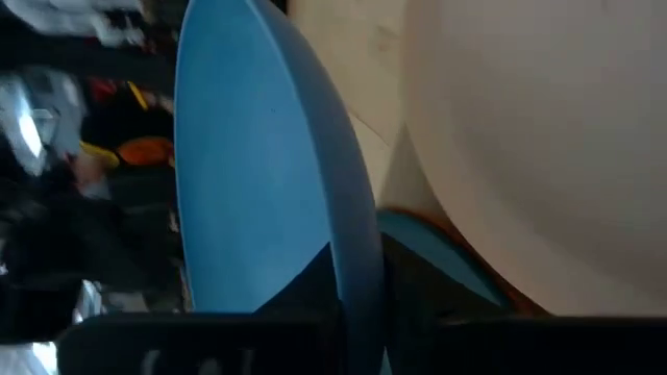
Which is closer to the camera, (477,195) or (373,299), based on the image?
(373,299)

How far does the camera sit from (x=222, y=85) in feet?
0.623

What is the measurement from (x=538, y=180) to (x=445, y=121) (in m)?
0.047

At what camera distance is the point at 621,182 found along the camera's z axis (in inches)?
4.71

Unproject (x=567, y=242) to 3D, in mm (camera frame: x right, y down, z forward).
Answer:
(86, 19, 124)

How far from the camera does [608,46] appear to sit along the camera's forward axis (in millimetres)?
122

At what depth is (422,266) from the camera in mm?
79

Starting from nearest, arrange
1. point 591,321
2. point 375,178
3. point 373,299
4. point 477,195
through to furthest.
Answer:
point 591,321, point 373,299, point 477,195, point 375,178

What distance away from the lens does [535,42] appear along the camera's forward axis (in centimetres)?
14.1

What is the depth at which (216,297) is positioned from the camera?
21.5 centimetres

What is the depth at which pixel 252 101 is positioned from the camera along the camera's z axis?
17.6 centimetres

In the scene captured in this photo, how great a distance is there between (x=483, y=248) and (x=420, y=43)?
0.312 feet

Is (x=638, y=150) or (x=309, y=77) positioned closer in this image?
(x=309, y=77)

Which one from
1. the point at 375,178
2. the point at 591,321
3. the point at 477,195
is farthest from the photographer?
the point at 375,178

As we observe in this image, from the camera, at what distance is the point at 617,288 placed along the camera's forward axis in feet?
0.353

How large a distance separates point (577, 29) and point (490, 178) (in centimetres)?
6.6

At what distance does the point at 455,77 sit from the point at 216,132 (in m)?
0.142

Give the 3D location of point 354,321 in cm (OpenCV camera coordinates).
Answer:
(0.4, 2.7, 7.0)

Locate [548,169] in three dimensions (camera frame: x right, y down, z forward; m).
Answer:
(0.086, -0.009, 0.135)

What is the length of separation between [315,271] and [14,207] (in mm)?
241

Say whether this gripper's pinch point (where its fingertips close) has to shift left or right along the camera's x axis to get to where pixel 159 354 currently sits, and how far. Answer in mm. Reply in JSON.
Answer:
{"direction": "left", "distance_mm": 28}

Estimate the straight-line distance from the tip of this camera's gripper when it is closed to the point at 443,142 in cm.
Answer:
7.4

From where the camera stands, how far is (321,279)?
0.235 ft

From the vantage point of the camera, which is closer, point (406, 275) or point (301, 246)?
point (406, 275)

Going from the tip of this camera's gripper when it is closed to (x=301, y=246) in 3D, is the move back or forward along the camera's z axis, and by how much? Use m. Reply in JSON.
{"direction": "forward", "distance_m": 0.051}

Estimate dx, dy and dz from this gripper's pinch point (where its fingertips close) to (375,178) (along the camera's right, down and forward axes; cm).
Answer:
(2.9, -3.1, 22.9)

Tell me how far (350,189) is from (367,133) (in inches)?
10.58
